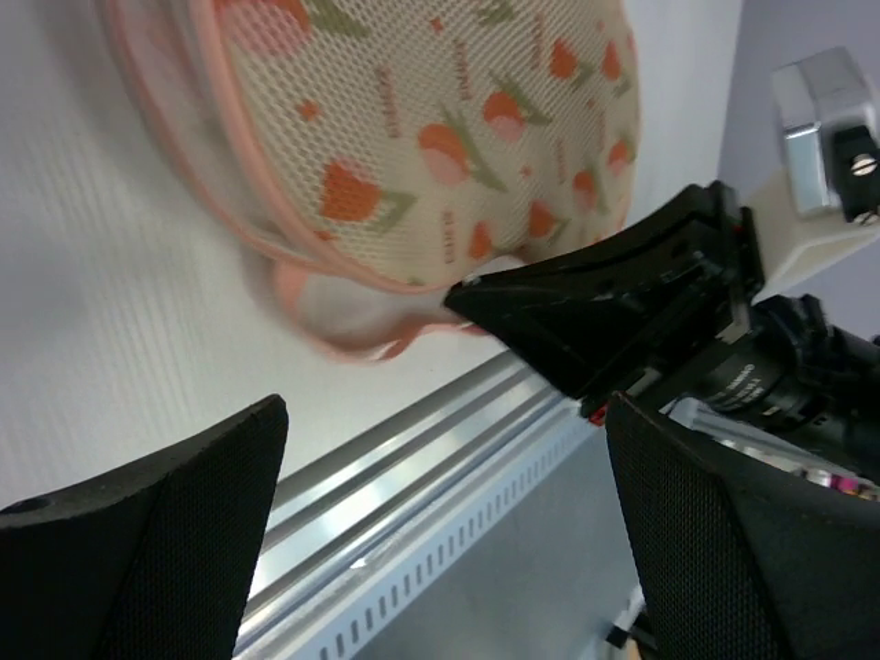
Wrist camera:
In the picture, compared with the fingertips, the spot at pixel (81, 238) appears higher.
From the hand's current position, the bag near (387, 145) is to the left.
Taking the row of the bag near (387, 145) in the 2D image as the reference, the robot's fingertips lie below it.
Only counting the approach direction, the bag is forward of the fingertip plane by 78 millimeters.
